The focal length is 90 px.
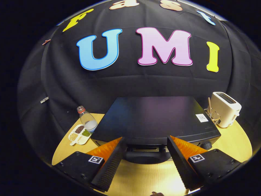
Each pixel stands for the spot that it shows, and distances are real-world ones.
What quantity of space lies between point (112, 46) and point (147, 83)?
0.350m

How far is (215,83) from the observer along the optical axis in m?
0.443

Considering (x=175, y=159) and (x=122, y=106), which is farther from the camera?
(x=122, y=106)

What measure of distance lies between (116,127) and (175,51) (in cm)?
53.5

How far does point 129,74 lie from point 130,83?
0.067 meters

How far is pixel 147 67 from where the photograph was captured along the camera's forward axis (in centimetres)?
47.9

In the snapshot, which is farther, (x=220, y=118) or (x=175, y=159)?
(x=220, y=118)

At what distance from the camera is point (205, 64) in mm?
399

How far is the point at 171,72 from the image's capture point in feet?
1.546

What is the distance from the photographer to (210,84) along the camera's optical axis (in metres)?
0.457

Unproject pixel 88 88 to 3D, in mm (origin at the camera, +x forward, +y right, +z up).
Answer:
(586, -312, 82)

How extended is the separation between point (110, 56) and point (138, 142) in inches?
20.40

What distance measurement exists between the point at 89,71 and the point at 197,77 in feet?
2.442

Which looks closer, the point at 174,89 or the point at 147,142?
the point at 147,142

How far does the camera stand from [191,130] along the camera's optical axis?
0.149m

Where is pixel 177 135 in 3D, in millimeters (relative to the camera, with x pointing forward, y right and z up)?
(149, 94, -93)

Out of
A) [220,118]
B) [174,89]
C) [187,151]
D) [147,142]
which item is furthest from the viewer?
[174,89]

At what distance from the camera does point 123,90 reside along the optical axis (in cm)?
56.5

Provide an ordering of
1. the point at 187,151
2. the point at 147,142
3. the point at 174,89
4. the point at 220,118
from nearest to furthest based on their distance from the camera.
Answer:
the point at 187,151 → the point at 147,142 → the point at 220,118 → the point at 174,89

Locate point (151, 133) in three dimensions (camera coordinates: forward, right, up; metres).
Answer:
(0.172, 0.042, -0.089)

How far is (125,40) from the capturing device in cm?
41.0

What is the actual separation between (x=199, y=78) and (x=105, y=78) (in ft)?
2.112

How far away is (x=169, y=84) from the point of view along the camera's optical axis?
1.674 ft
